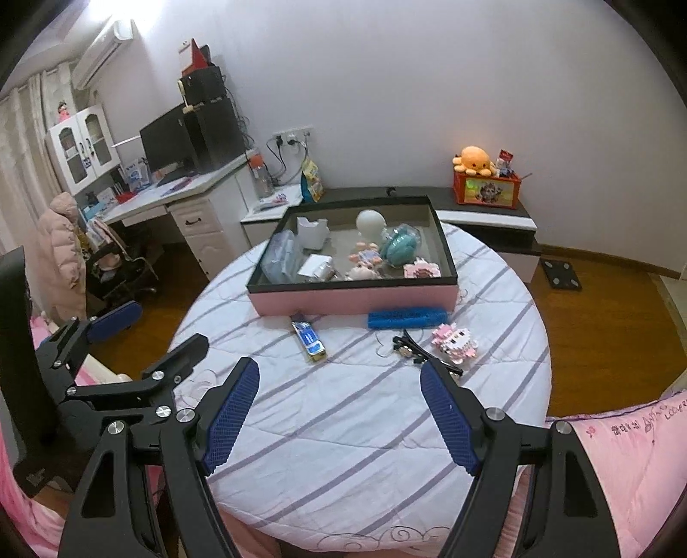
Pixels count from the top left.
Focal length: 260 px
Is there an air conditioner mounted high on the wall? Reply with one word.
Yes
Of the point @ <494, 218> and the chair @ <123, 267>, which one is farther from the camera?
chair
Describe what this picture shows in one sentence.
A two-fingered black gripper with blue pads reaches toward a round table with a striped white cover, holding a box of small items and a few loose objects, in a room with a desk, a monitor and a wooden floor.
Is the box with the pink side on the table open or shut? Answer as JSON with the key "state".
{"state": "open"}
